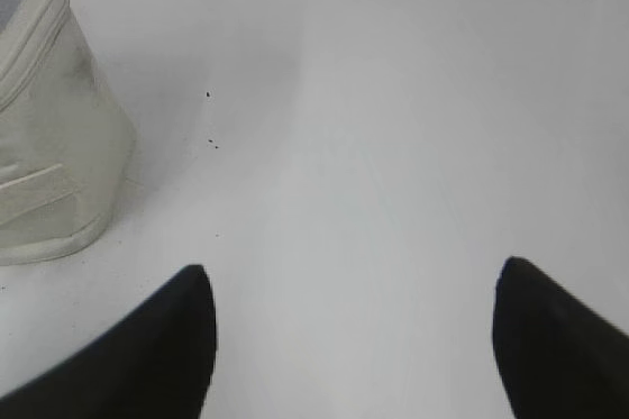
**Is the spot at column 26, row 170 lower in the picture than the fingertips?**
No.

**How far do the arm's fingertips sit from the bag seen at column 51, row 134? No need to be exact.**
Close to 12 in.

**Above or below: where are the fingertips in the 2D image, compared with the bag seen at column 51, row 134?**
In the 2D image, the fingertips are below the bag seen at column 51, row 134.

